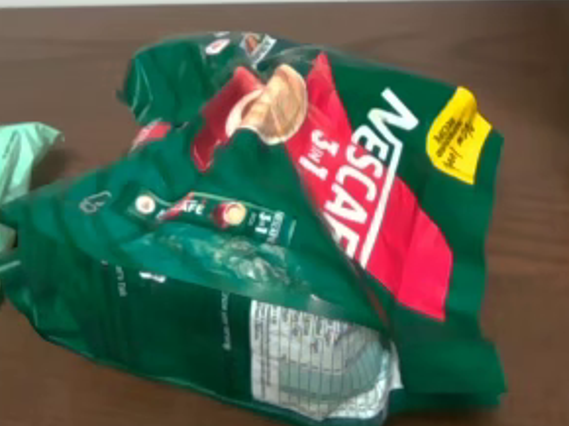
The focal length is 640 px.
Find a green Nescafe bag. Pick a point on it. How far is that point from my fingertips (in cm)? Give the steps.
Where the fingertips would meet: pixel (282, 356), depth: about 9.5 cm
Green Nescafe bag: pixel (252, 266), depth: about 23.3 cm
Forward = object depth - fingertip depth = 23.3 - 9.5 = 13.8 cm
Right of the fingertips: about -1.3 cm
Down from the fingertips: about 1.6 cm
Straight-line distance = sqrt(forward^2 + right^2 + down^2) = sqrt(13.8^2 + (-1.3)^2 + 1.6^2) = 14.0 cm
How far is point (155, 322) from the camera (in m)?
0.25
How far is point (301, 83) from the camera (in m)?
0.32
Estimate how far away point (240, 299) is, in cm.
23.0
